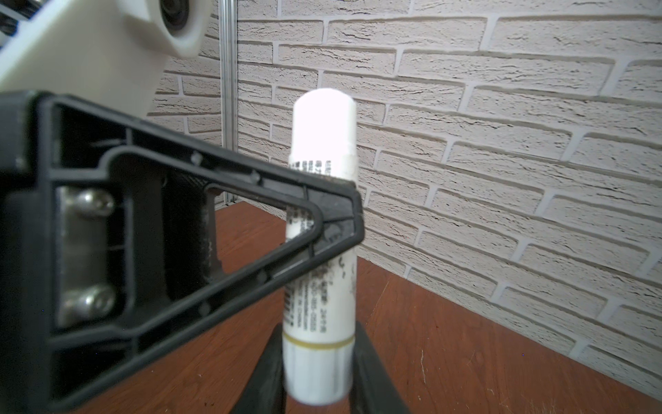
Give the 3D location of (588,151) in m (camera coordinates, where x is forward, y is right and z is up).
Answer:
(0.361, 0.422, 0.073)

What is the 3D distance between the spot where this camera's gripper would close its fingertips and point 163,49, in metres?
0.125

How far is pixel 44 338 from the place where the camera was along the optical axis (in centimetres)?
4.6

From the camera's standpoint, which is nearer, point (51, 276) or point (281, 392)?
point (51, 276)

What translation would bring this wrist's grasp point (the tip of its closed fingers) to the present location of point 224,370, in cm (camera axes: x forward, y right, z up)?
(22.6, -12.6, -16.7)

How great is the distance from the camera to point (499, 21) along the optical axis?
0.373 meters

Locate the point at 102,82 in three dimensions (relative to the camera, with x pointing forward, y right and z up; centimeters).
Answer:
(8.5, -7.8, 4.1)

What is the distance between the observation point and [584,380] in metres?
0.377

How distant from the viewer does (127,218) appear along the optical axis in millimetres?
59

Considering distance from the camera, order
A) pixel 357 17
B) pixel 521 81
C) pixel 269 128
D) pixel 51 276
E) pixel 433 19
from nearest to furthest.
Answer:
1. pixel 51 276
2. pixel 521 81
3. pixel 433 19
4. pixel 357 17
5. pixel 269 128

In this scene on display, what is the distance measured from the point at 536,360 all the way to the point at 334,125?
562mm

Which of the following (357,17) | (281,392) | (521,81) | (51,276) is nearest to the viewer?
(51,276)

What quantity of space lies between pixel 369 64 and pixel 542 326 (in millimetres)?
595

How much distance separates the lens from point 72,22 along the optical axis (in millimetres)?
71

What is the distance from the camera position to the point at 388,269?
587 millimetres

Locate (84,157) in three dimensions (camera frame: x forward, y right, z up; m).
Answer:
(0.055, -0.055, 0.010)

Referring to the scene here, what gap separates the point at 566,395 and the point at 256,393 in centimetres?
53.8

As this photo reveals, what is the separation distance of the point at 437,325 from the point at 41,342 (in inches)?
20.30

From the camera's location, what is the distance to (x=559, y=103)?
1.190ft

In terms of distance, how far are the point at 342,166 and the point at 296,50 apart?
1.984ft

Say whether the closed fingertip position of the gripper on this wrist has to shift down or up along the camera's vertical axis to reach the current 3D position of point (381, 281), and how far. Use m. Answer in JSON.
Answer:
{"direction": "down", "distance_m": 0.116}

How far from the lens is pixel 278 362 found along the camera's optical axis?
0.072 metres

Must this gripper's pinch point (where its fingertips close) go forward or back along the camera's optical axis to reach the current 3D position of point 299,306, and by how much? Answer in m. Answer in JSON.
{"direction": "back", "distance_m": 0.023}

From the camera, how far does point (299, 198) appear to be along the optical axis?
0.065 metres

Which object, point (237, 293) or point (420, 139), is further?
point (420, 139)

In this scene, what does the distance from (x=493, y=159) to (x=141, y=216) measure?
52.6 cm

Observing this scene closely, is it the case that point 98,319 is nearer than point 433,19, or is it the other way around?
point 98,319
